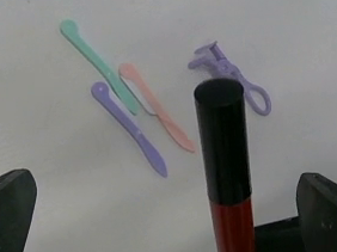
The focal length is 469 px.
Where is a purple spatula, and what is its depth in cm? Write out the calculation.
Location: (130, 130)
Edges: (95, 84), (167, 170)
Apparent size = sqrt((167 - 95)^2 + (170 - 84)^2) = 112 px
Real size ≈ 10.1 cm
Distance = focal length * real size / apparent size = 469 * 10.1 / 112 = 42.3 cm
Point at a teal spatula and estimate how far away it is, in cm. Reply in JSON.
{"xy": [88, 53], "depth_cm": 42.2}
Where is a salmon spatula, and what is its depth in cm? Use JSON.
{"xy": [153, 107], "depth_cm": 43.6}
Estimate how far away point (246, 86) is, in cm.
48.2
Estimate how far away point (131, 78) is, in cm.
43.4
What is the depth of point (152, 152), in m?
0.426
